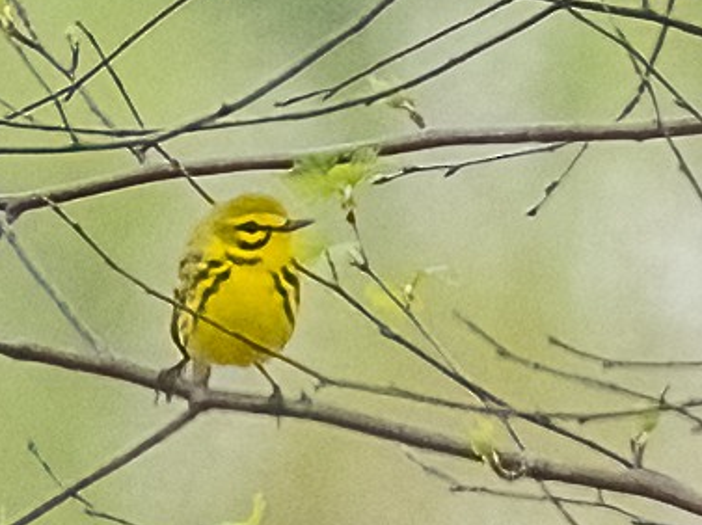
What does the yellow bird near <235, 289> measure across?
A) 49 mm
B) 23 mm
A

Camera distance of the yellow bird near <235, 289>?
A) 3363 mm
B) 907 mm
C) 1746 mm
B

